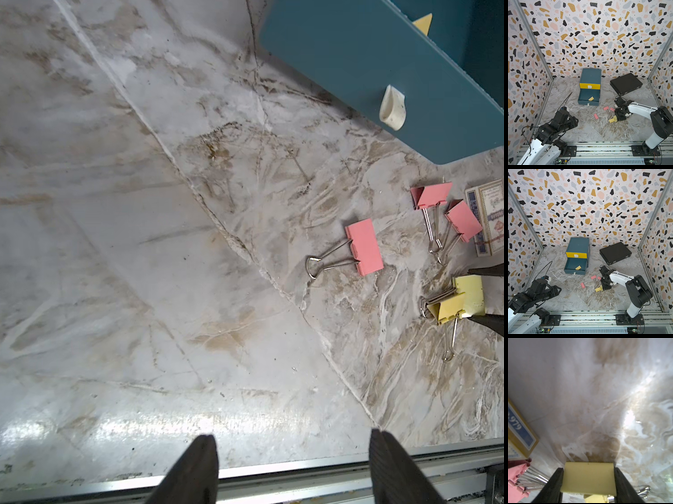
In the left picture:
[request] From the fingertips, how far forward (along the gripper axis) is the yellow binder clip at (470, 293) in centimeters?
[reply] 26.7
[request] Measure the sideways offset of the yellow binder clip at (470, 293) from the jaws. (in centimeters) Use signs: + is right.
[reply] +22.0
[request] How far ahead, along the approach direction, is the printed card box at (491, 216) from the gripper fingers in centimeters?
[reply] 32.9
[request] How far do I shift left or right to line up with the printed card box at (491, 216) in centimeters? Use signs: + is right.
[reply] +26.1
